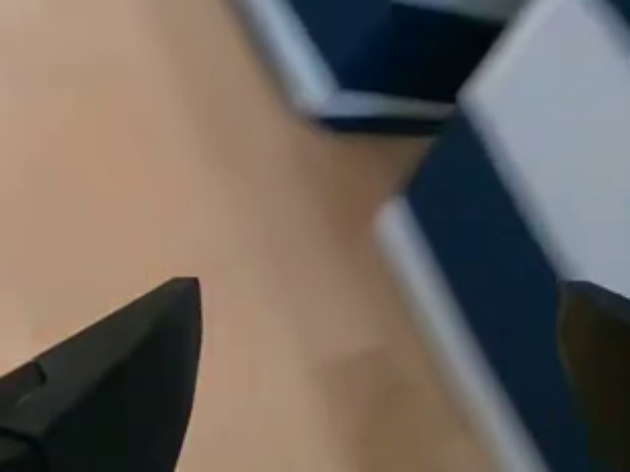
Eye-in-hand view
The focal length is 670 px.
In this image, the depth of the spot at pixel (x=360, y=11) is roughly 31 centimetres.
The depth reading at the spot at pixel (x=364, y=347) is 29 centimetres.
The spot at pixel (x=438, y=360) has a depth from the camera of 30 centimetres.
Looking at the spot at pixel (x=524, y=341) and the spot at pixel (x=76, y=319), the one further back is the spot at pixel (x=524, y=341).
